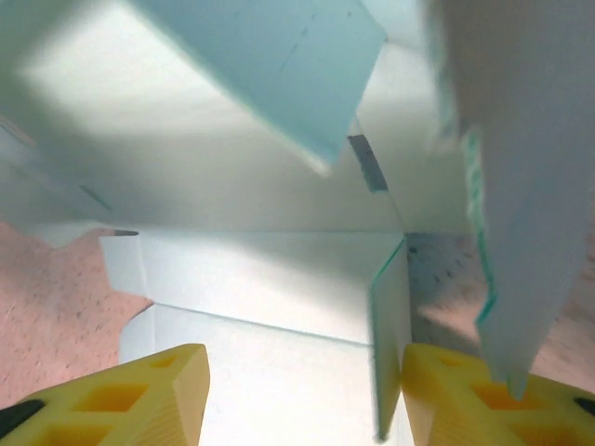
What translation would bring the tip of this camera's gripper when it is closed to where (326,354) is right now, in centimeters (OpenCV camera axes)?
(1.0, 1.7, 5.4)

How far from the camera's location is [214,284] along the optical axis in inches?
6.99

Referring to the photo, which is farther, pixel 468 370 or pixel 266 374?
pixel 266 374

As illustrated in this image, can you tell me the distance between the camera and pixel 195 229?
18.4 cm

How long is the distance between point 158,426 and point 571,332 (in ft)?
0.382

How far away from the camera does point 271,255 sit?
159mm

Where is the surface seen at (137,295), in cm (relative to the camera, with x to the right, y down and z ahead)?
(-9.7, 4.1, 21.7)

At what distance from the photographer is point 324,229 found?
0.484 ft

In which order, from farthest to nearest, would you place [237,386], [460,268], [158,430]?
1. [237,386]
2. [460,268]
3. [158,430]

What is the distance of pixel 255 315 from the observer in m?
0.166

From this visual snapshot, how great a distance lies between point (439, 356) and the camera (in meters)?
0.081

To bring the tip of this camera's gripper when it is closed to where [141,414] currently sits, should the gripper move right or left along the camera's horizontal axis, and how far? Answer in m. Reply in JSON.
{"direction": "left", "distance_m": 0.028}

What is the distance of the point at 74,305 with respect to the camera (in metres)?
0.258

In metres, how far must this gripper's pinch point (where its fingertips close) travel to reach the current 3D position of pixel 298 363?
0.066

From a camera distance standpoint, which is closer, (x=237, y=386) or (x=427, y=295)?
(x=427, y=295)

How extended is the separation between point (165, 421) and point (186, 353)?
0.057 feet

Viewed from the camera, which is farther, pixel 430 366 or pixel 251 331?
pixel 251 331

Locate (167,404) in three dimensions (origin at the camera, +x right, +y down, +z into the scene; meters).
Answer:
(-0.025, 0.034, 0.069)

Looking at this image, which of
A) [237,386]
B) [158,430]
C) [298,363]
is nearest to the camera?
[158,430]

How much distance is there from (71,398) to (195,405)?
0.028m

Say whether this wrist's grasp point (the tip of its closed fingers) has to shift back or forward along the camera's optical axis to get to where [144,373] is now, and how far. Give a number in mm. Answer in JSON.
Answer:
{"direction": "back", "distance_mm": 19}

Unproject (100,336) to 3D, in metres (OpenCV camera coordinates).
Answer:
(-0.132, 0.073, 0.240)

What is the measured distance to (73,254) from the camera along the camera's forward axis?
0.852 feet

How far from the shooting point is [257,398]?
0.168m

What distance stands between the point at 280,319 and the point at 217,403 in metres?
0.065

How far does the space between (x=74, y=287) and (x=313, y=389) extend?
0.200 m

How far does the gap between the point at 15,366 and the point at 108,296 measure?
0.152 m
